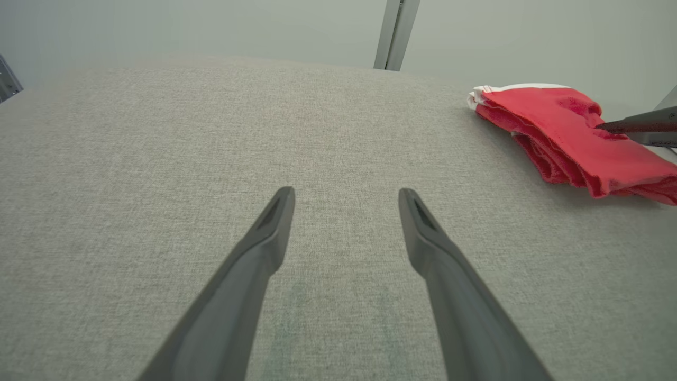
[request] Where along the depth axis is the garment at (560, 126), counting from the camera?
[reply] 21.9 centimeters
[request] How far off is the vertical post at (389, 30) from whoever took this picture?
[reply] 63.7 centimeters
[request] Length of the straight line joining the vertical post at (389, 30) and the garment at (560, 126)?
[reply] 53.7 centimeters
[request] So which is further, pixel (487, 31) or pixel (534, 96)?
[reply] Pixel (487, 31)
